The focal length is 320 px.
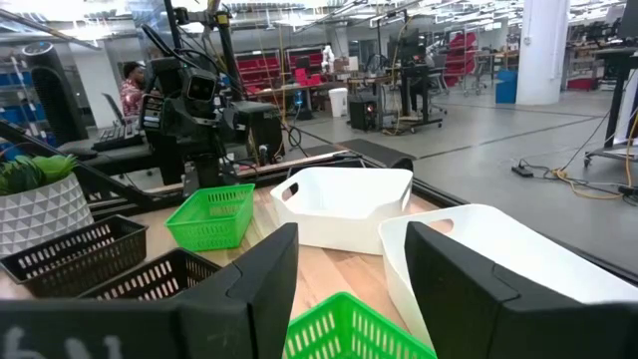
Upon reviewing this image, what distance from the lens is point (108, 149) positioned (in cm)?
108.0

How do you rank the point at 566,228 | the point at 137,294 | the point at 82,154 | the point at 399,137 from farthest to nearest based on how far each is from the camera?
the point at 399,137 > the point at 566,228 > the point at 82,154 > the point at 137,294

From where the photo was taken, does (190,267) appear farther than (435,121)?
No

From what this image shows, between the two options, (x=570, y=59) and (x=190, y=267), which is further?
(x=570, y=59)

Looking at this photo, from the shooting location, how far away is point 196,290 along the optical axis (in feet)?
0.198

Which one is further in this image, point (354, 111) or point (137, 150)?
point (354, 111)

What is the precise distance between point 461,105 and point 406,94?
1.420m

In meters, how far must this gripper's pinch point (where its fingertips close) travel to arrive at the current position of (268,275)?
0.048

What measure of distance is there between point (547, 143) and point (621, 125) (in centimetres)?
78.0

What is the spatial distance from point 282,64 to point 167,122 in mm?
3652

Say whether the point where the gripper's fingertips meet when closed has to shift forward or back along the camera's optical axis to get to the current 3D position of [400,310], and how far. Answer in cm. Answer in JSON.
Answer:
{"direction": "forward", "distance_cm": 22.1}

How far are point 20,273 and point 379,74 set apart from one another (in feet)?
13.174

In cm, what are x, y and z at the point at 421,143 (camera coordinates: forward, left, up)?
(334.5, -103.8, 39.3)

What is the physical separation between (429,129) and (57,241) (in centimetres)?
378.3

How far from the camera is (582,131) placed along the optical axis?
3.244 m

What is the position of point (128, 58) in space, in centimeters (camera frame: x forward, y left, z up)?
(342.9, 208.5, 132.0)

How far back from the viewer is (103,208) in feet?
2.239

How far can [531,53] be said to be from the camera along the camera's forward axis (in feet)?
12.129

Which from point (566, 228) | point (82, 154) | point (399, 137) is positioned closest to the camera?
point (82, 154)

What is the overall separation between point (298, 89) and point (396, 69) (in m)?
1.207

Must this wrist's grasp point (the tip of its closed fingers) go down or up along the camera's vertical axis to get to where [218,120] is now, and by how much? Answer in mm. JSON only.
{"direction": "up", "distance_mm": 129}

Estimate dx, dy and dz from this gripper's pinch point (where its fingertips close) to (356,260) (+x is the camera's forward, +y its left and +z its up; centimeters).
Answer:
(33.2, -3.7, -9.1)

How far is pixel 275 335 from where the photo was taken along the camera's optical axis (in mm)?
74

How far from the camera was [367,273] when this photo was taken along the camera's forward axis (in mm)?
411

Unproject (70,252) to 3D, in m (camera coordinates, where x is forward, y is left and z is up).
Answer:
(0.499, 0.395, -0.113)

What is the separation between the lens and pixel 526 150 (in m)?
2.961

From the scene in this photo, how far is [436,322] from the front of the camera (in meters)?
0.083
